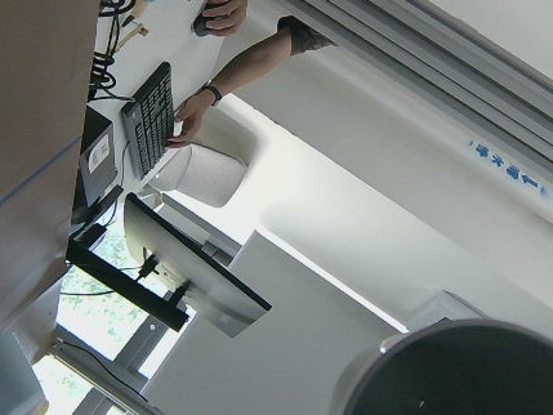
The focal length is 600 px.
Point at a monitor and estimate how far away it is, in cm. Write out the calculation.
Pixel: (222, 299)
Edge pixels: (123, 213), (250, 323)
Apparent size = √((250 - 123)² + (323 - 213)²) = 168 px
Physical size ≈ 31.8 cm
Distance from the camera = focal length × physical size / apparent size = 600 × 31.8 / 168 = 113.6 cm
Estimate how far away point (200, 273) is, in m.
1.07
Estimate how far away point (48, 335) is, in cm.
127.7
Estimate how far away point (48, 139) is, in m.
0.70
